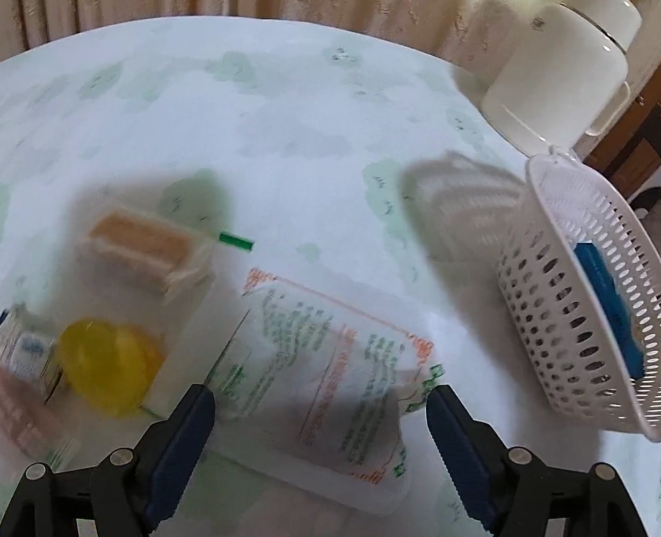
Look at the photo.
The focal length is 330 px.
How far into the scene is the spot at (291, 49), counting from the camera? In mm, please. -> 288 mm
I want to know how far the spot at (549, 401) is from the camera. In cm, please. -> 15.2 cm
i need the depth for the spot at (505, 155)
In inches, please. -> 11.4 in
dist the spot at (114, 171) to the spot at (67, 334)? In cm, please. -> 12.6 cm
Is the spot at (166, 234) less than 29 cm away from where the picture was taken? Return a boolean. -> true
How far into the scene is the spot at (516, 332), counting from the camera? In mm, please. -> 172 mm
